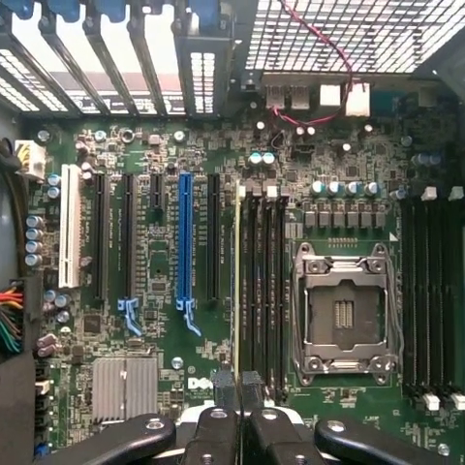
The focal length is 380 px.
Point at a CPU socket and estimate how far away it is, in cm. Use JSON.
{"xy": [341, 313], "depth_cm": 27.7}
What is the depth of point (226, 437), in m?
0.087
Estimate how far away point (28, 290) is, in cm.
25.5
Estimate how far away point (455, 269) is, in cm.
28.2
